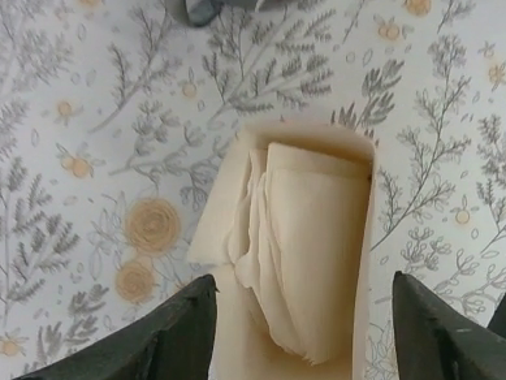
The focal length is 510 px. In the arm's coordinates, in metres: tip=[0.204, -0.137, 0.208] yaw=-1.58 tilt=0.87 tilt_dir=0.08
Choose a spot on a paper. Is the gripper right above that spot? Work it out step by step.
Paper: pixel (294, 289)
Going straight down, the gripper lands at: (327, 264)
Error right in the picture ≈ -0.016 m
Error up in the picture ≈ -0.013 m
Picture right, in the arm's axes = (cos(yaw), sin(yaw)) = (cos(-1.58), sin(-1.58)) = (-0.009, -1.000)
Picture up, in the arm's axes = (-sin(yaw), cos(yaw)) = (1.000, -0.009)
Move = error right * picture right + error up * picture up = -0.016 * (-0.009, -1.000) + (-0.013) * (1.000, -0.009) = (-0.013, 0.016) m
Target = tip + move = (0.204, -0.137) + (-0.013, 0.016) = (0.191, -0.121) m
Length of the move = sqrt((-0.013)^2 + 0.016^2) = 0.021 m
Lined up (within 0.02 m)? 0.021 >= 0.02, so no
